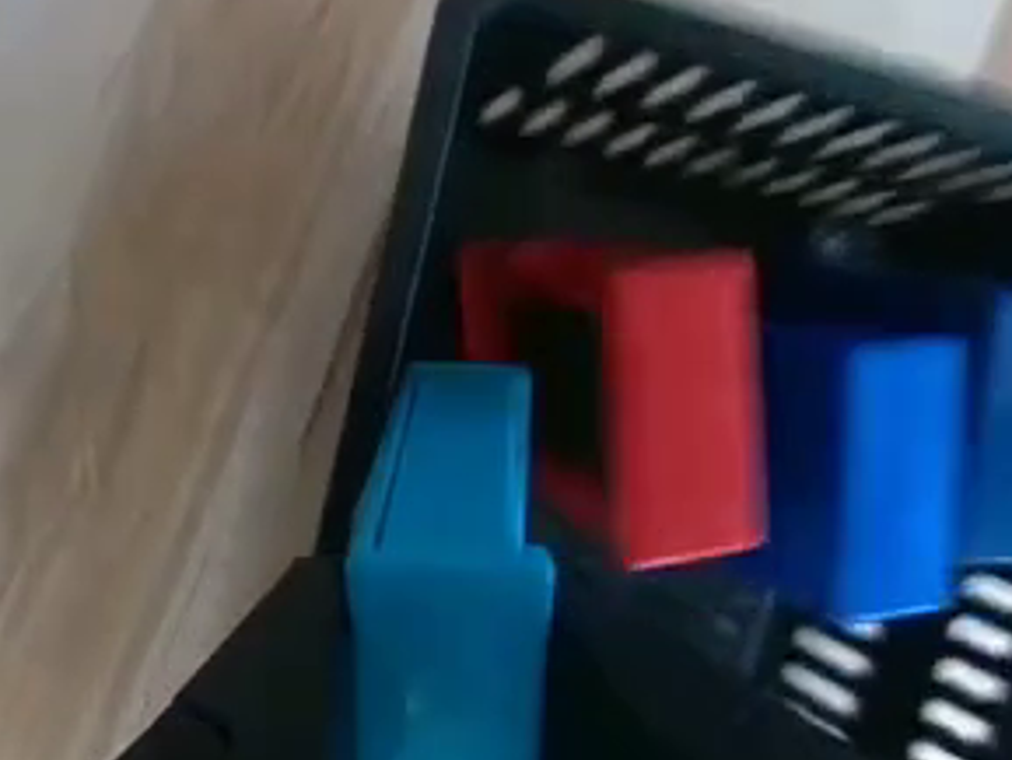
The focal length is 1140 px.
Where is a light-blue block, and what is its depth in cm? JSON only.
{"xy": [449, 583], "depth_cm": 8.8}
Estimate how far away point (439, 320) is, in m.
0.172
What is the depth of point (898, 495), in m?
0.133
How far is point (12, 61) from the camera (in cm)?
16.3
